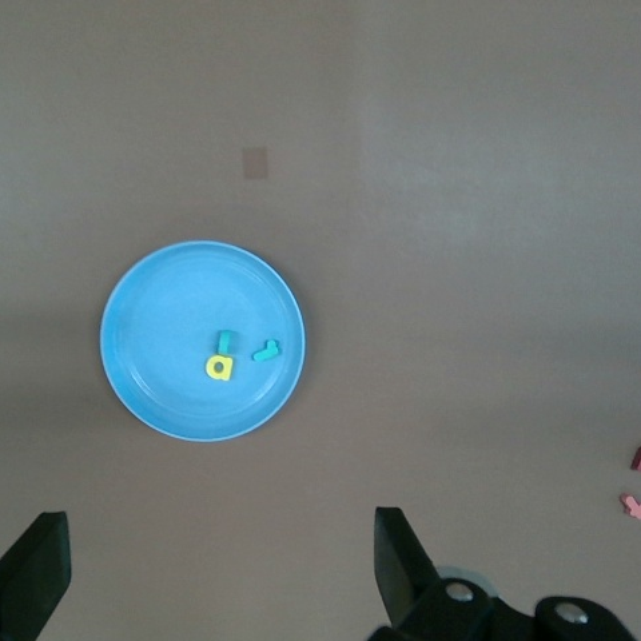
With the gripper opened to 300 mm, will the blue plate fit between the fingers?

Yes.

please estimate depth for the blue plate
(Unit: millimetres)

511 mm.

